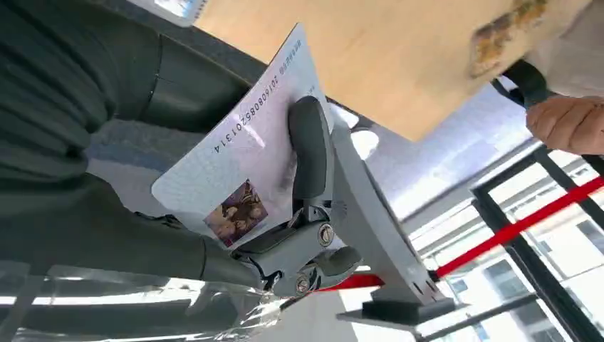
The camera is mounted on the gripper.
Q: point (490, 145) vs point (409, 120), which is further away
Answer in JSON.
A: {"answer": "point (490, 145)"}
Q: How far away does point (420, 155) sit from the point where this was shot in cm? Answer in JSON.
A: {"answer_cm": 235.6}
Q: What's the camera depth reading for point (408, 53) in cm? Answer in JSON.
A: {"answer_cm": 41.7}
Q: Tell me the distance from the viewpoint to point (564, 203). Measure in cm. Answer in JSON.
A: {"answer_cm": 113.9}
